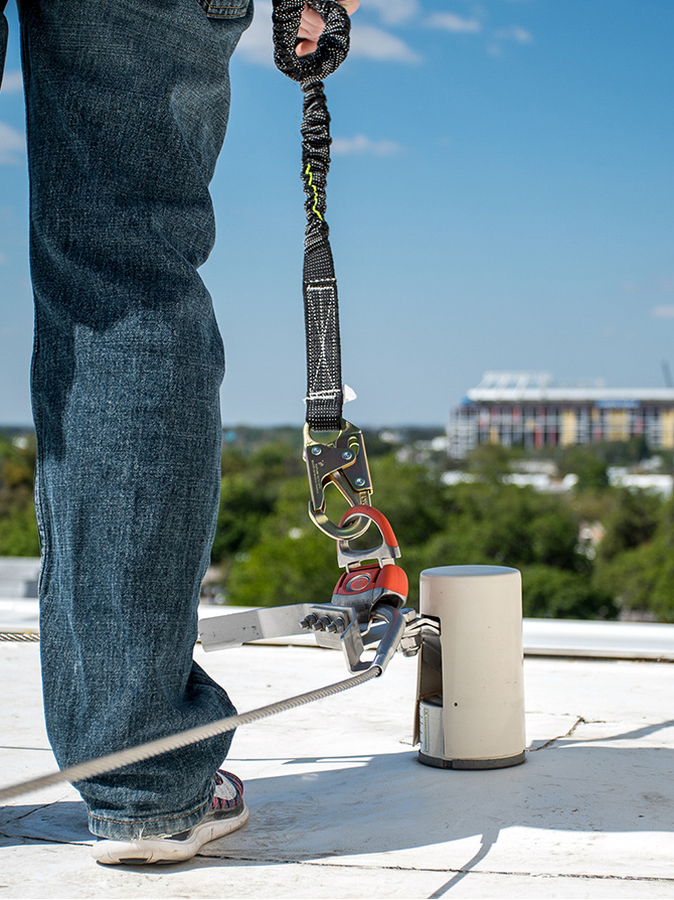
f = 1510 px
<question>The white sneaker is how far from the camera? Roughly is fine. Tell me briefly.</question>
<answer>Roughly 1.3 metres from the viewpoint.</answer>
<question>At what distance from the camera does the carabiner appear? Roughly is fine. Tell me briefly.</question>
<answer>It's roughly 1.5 metres from the lens.</answer>
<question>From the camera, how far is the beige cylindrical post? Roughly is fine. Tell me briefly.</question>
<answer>Estimated at 1.6 metres.</answer>
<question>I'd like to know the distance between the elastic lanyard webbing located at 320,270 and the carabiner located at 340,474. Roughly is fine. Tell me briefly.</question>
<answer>About 0.2 metres, straight-line.</answer>
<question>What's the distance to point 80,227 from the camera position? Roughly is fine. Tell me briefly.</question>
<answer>Around 1.3 metres.</answer>
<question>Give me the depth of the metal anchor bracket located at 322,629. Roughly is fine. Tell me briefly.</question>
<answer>Looks like 1.4 metres.</answer>
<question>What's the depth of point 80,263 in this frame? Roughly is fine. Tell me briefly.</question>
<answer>Somewhere near 1.3 metres.</answer>
